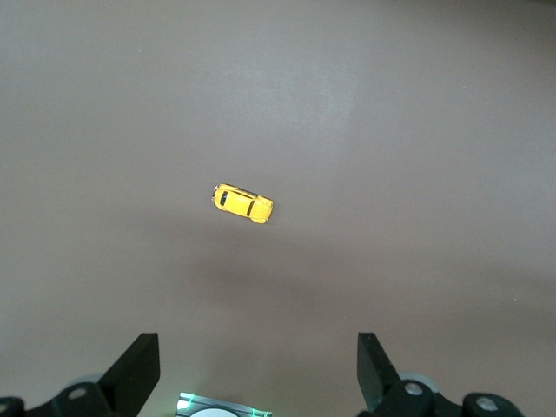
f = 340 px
1. Does the car at (230, 199) fit in 30 millimeters of space side to side?
No.
2. how big is the car at (230, 199) lengthwise
(in mm)
110 millimeters.
3. depth of the car at (230, 199)
(in mm)
589 millimeters.
